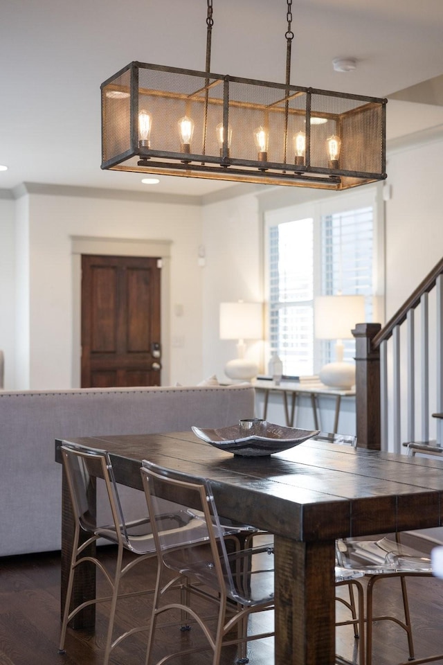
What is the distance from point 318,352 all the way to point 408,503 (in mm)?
5396

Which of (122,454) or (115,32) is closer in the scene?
(122,454)

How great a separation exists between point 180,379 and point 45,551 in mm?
5094

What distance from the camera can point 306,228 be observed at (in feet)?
25.6

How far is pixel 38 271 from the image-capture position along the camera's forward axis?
28.5ft

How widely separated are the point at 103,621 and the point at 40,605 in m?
0.35

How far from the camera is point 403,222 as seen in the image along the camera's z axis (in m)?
6.52

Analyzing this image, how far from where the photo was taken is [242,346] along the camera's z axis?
8.16 metres

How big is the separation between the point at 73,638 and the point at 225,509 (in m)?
1.26

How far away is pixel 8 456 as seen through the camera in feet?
14.2

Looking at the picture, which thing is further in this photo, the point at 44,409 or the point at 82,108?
the point at 82,108

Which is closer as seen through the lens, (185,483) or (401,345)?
(185,483)

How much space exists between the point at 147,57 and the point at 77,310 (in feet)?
14.7

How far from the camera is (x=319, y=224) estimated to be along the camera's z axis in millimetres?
7594

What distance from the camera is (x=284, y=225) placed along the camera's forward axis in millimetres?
8094

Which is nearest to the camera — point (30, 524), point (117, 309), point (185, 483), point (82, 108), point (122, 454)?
point (185, 483)

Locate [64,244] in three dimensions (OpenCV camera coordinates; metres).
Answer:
(-1.69, -0.94, 8.85)

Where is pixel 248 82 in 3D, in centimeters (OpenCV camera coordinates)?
(11, -103, 339)

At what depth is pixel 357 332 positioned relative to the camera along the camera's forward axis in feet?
16.5

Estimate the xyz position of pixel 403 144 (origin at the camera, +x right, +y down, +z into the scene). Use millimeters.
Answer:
(1434, -1478, 6480)

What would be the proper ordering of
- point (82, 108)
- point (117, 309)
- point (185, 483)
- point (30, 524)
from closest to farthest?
1. point (185, 483)
2. point (30, 524)
3. point (82, 108)
4. point (117, 309)

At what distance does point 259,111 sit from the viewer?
3.47 m

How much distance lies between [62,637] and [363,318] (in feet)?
13.5
